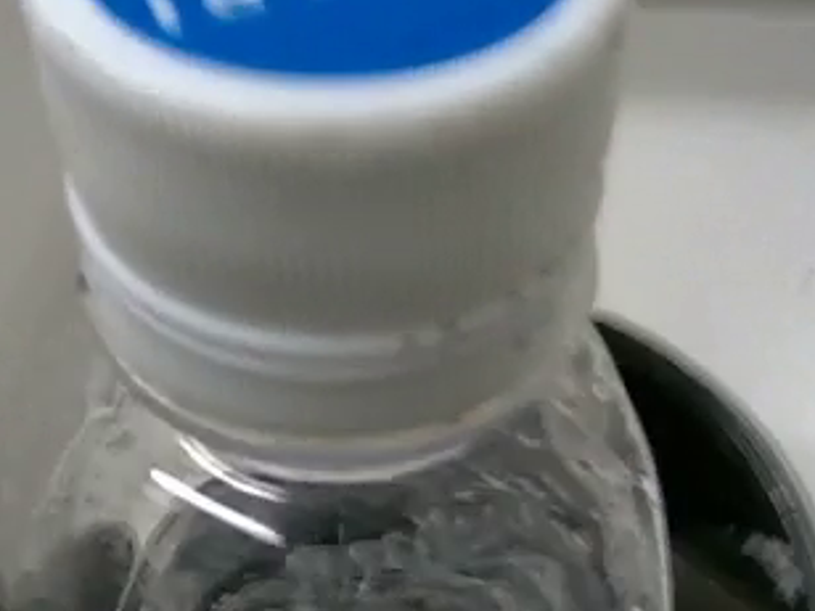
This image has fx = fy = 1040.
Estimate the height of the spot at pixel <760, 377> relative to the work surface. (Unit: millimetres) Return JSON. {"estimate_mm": 0}
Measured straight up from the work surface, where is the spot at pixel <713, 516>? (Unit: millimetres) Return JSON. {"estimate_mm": 258}
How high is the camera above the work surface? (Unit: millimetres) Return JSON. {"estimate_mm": 537}
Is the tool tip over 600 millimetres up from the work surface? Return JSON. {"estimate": false}
